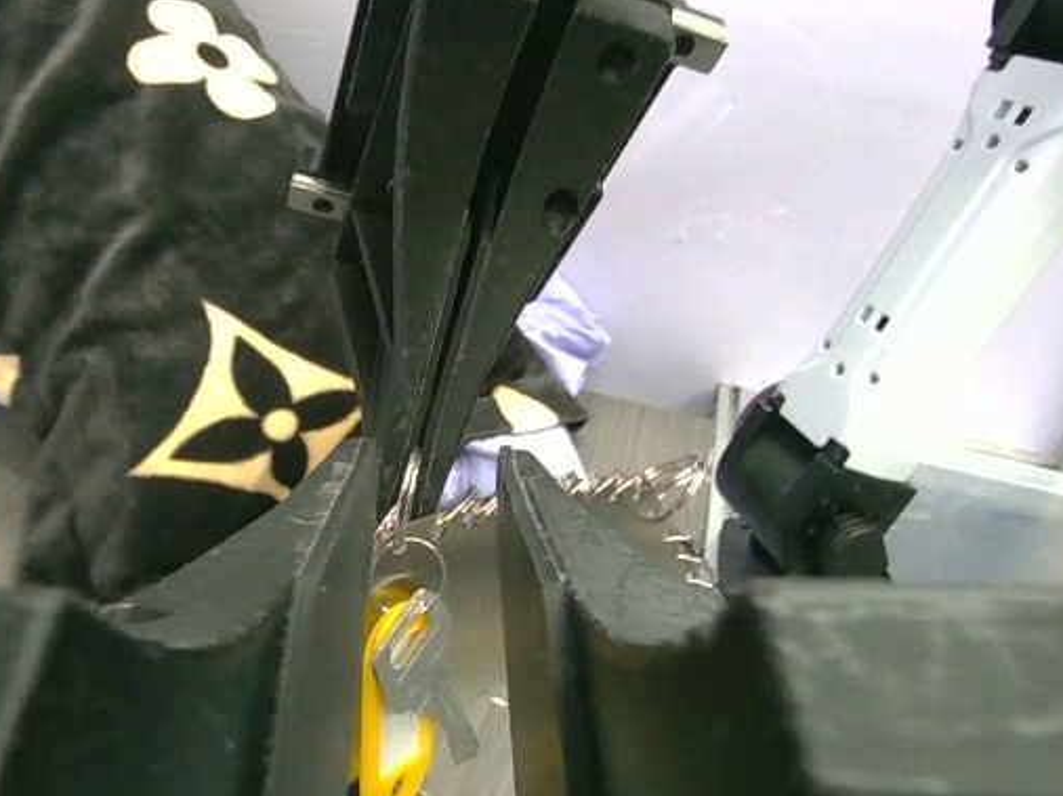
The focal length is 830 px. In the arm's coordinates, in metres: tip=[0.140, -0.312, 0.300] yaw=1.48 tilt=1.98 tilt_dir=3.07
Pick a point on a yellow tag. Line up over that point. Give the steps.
Yellow tag: at (393, 740)
Spot straight below the gripper: (418, 656)
Offset right in the image ≈ -0.004 m
Offset up in the image ≈ -0.005 m
Image right, in the arm's axes = (cos(yaw), sin(yaw)) = (cos(1.48), sin(1.48)) = (0.091, 0.996)
Image up, in the arm's axes = (-sin(yaw), cos(yaw)) = (-0.996, 0.091)
Move = offset right × image right + offset up × image up = -0.004 × (0.091, 0.996) + (-0.005) × (-0.996, 0.091) = (0.005, -0.004) m
Target = tip + move = (0.140, -0.312) + (0.005, -0.004) = (0.145, -0.316) m
Length of the move = √(0.005² + (-0.004)²) = 0.006 m
Lined up to begin with (within 0.02 m)? 0.006 < 0.02, so yes
